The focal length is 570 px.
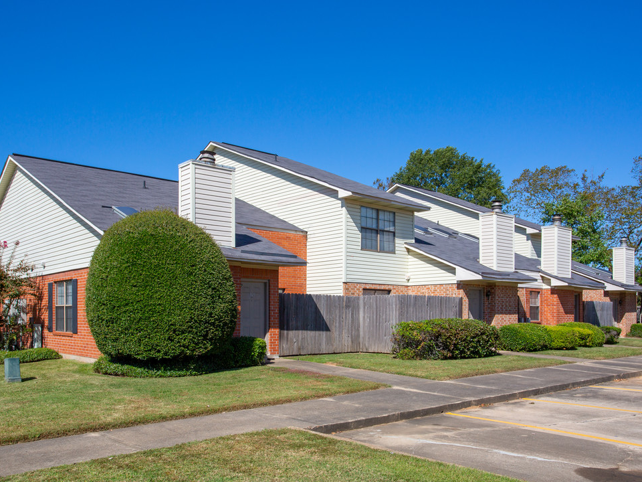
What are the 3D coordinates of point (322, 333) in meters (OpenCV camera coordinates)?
(0.05, 2.93, 18.01)

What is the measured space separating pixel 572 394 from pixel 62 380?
10984 millimetres

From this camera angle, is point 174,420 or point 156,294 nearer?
point 174,420

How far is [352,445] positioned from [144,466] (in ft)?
8.40

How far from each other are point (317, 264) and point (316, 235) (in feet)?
3.63

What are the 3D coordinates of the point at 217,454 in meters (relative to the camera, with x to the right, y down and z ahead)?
(-1.23, 2.51, 6.68)

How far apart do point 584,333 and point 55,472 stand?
21.7 metres

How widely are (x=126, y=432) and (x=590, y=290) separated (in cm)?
3140

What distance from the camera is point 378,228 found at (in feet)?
74.3

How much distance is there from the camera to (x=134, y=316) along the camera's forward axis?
12064 mm

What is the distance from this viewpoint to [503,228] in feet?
79.1

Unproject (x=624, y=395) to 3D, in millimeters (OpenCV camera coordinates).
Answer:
(6454, 3290, 12297)

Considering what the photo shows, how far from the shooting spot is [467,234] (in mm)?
31616

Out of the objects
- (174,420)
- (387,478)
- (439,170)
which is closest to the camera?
(387,478)

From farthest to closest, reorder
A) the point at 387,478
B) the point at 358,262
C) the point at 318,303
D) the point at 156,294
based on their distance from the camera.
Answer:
the point at 358,262
the point at 318,303
the point at 156,294
the point at 387,478

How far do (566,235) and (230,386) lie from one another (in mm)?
22456

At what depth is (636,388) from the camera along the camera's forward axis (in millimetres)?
13447

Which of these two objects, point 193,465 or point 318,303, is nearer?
point 193,465

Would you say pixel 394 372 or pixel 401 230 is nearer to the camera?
pixel 394 372

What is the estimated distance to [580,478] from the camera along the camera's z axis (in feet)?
20.3

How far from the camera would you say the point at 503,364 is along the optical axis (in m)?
16.1

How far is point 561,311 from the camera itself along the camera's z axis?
27381 millimetres

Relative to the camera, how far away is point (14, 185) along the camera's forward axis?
20919mm
